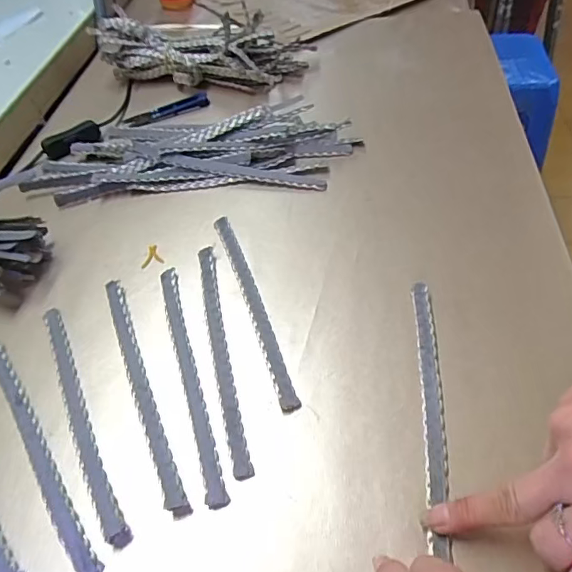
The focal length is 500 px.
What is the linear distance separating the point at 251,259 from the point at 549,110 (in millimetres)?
956

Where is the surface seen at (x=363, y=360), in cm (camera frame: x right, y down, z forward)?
(5.3, 5.1, 34.4)

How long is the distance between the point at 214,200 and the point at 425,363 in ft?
0.804

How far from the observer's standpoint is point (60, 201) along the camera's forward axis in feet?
1.556

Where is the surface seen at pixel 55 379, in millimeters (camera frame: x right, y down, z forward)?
(-161, 65, 349)

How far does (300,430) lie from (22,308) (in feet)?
0.808

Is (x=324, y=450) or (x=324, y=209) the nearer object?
(x=324, y=450)

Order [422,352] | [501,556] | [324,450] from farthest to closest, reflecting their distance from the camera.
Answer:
[422,352] > [324,450] > [501,556]

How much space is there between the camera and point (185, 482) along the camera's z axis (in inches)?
11.86

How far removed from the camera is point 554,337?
342 millimetres

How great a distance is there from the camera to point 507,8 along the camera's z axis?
1439mm

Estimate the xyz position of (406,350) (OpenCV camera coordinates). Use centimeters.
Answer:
(8.3, 4.4, 34.5)

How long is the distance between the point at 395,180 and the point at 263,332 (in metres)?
0.211

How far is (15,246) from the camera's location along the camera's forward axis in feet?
1.307

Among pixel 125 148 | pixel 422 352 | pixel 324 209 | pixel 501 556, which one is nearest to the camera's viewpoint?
pixel 501 556

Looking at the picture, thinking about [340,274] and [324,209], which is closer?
[340,274]

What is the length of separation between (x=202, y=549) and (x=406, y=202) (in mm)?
321

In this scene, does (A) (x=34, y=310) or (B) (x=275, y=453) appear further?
(A) (x=34, y=310)

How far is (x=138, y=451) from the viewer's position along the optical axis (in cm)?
31.2

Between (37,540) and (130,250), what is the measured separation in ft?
0.751

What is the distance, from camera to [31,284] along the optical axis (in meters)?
0.414

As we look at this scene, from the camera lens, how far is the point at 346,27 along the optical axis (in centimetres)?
67.0

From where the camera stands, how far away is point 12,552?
0.926 ft
